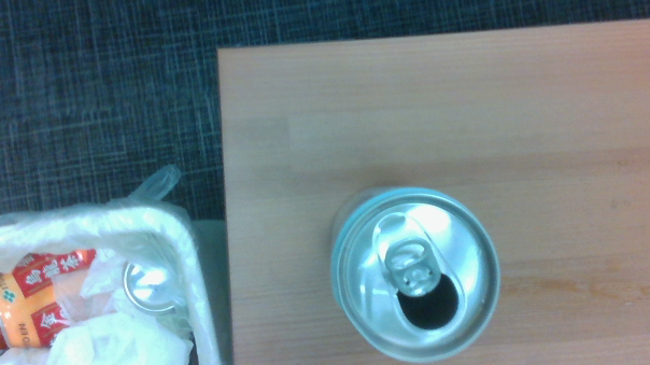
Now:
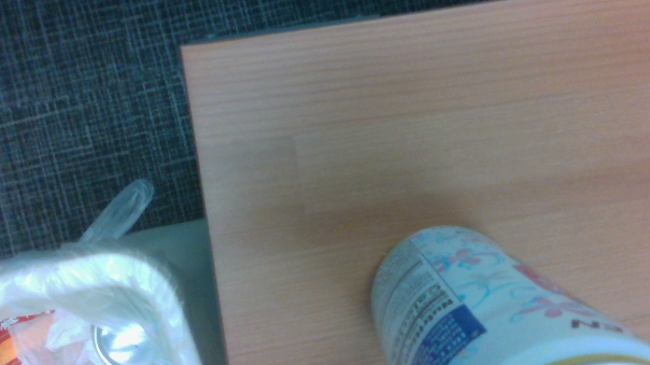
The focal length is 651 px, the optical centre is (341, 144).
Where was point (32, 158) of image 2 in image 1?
[73, 159]
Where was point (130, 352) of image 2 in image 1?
[152, 290]
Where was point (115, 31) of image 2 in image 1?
[156, 55]
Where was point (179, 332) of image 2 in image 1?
[192, 269]
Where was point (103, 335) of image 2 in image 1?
[132, 274]
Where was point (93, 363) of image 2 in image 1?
[116, 311]
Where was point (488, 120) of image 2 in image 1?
[422, 117]
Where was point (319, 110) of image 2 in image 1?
[306, 101]
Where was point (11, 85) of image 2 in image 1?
[63, 94]
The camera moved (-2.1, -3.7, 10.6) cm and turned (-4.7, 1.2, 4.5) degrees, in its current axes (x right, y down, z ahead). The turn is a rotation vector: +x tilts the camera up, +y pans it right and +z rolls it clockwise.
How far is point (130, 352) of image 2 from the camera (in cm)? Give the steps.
Same point in image 1: (152, 290)
Lens distortion: small
Without the rotation = (152, 290) rotated by (4.7, -1.2, -4.5) degrees = (150, 250)
Disparity in y = 250 - 352 = -102 px
Pixels from centre = 250 - 144 = 106 px
Depth = (focal length * move down - pixels from centre * move ahead) / disparity = (651 * (-3.7) - 106 * 10.6) / (-102) = (-2408.7 - 1123.6) / (-102) = -3532.3 / (-102) = 34.6 cm
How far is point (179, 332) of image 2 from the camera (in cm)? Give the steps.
Same point in image 1: (192, 269)
Lens distortion: small
Without the rotation = (192, 269) rotated by (4.7, -1.2, -4.5) degrees = (188, 227)
Disparity in y = 227 - 332 = -105 px
Pixels from centre = 227 - 144 = 83 px
Depth = (focal length * move down - pixels from centre * move ahead) / disparity = (651 * (-3.7) - 83 * 10.6) / (-105) = (-2408.7 - 879.8) / (-105) = -3288.5 / (-105) = 31.3 cm
